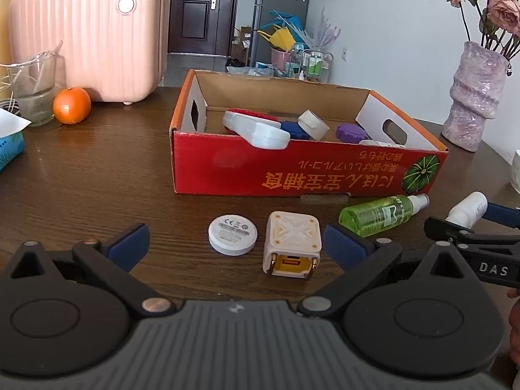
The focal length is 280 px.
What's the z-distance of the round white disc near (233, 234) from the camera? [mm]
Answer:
220 mm
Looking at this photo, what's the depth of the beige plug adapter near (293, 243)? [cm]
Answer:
18.9 cm
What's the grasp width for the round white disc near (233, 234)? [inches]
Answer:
1.6 in
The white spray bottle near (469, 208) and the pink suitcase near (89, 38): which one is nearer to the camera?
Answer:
The white spray bottle
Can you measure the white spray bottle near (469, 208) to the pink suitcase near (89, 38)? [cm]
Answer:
54.7 cm
